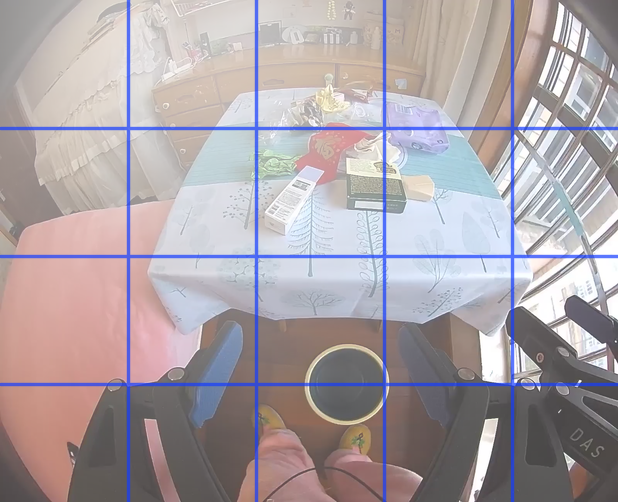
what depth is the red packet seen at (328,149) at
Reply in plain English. 37.3cm from the camera.
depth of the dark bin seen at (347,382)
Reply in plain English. 83.8cm.
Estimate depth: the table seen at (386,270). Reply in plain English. 31.2cm, roughly.
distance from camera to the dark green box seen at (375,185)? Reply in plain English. The dark green box seen at (375,185) sits about 34.6cm away.
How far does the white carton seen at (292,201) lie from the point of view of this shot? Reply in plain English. It's about 32.7cm away.
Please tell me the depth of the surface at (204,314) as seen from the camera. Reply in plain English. 45.2cm, roughly.
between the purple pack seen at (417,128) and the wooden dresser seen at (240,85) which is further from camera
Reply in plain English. the wooden dresser
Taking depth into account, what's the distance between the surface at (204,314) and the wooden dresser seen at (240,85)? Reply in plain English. 90.8cm
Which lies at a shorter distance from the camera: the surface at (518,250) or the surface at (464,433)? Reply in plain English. Looks like the surface at (464,433).
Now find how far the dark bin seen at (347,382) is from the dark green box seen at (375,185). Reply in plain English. My estimate is 76.0cm.
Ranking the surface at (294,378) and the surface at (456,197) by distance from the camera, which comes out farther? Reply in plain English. The surface at (294,378) is further.
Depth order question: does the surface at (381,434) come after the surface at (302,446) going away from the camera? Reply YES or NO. YES
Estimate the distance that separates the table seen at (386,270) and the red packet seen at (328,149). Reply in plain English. Somewhere around 22.8cm.
